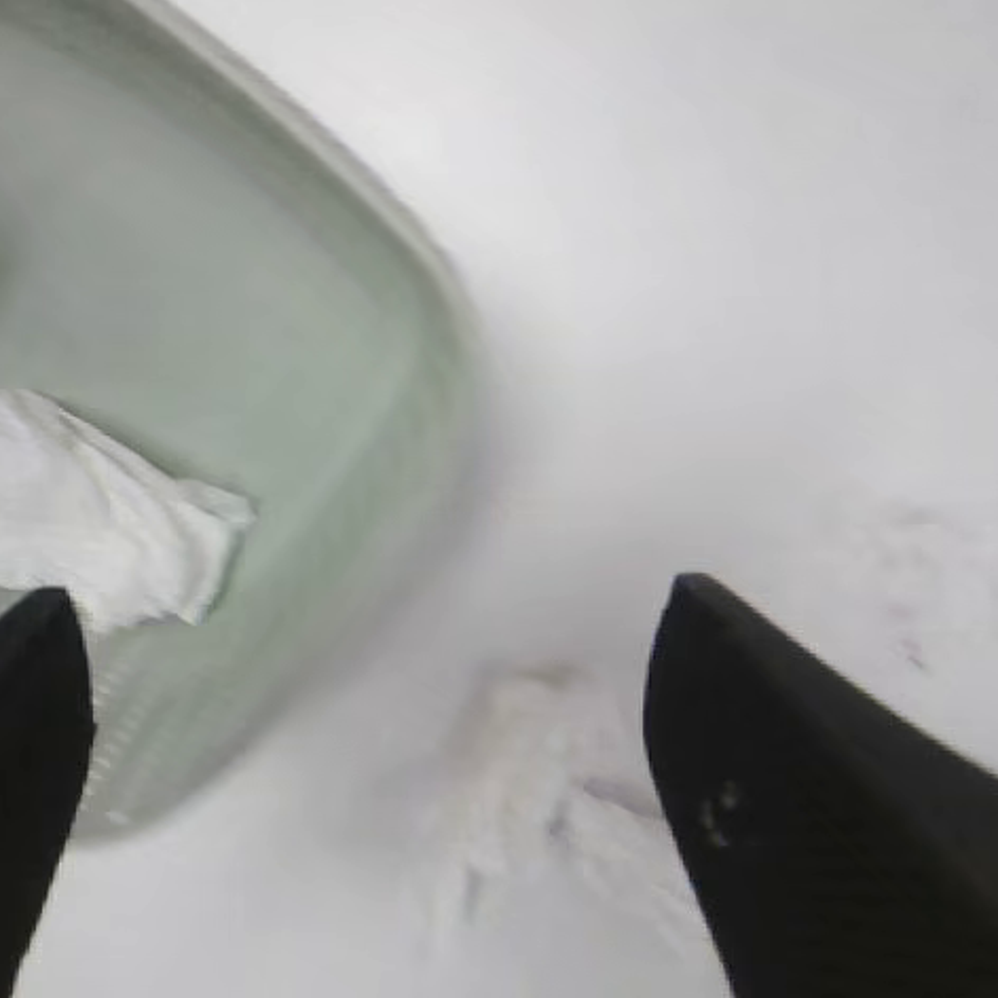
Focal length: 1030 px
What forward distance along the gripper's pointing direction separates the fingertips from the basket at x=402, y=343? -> Roughly 170 mm ahead of the tips.
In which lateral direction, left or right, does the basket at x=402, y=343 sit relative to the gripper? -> That's right.
